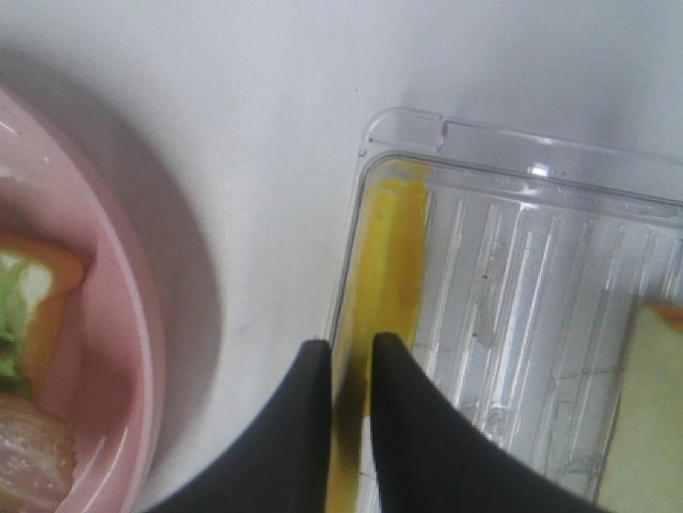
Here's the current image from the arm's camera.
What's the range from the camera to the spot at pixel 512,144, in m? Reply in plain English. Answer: In camera coordinates, the spot at pixel 512,144 has a depth of 0.178 m.
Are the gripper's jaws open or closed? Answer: Open
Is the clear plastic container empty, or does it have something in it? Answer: The clear container has something in it, including a long yellow item along its left side.
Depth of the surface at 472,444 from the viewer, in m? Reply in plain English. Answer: The surface at 472,444 lies at roughly 0.076 m from the camera.
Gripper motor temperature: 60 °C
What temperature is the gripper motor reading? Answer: The gripper motor is reading 60 °C.
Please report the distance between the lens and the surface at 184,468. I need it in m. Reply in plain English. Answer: Along the camera's viewing axis, the surface at 184,468 is 0.198 m out.
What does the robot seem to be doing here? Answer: It seems to be picking up or placing food items at a clear plastic container.
